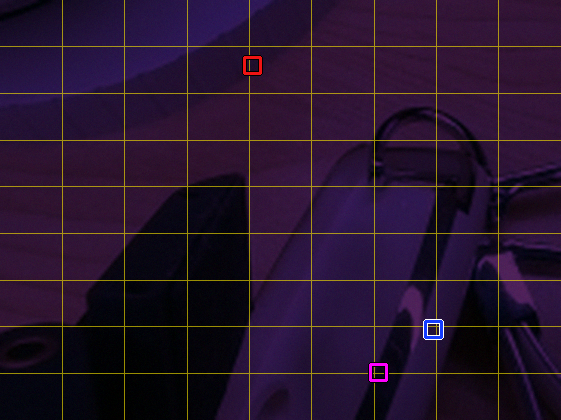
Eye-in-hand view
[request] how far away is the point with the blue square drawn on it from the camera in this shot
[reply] That's 10.1 centimetres.
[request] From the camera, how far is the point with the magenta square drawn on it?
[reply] Approximately 10.0 centimetres.
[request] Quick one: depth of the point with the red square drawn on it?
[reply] It's about 16.4 centimetres away.
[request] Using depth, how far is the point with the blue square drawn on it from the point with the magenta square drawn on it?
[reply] It's about 1.1 centimetres.
